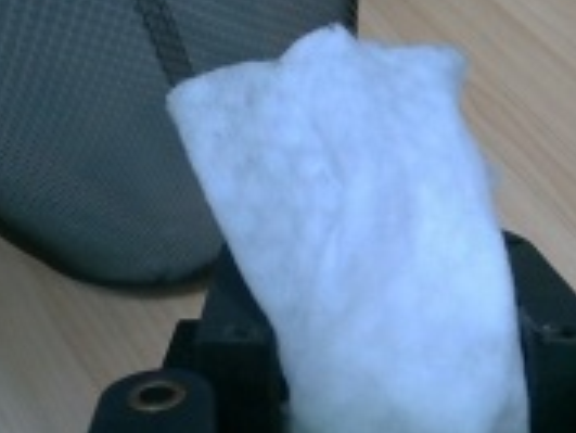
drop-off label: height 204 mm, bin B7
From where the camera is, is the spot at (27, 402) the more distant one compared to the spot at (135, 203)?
Yes.
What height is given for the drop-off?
204 mm
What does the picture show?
It shows a soft white piece of material between black gripper parts, with a grey mesh item and a wood-grain surface behind.
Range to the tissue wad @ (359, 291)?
0.078 m.
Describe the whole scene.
A soft, white, fluffy piece of material extends up from between the black parts of a gripper. Behind it are a light wood-grain surface and a dark grey mesh item with a black edge. The image is slightly blurry.
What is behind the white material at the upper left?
A dark grey mesh item with a black edge is behind it.
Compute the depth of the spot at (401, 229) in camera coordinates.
0.081 m.
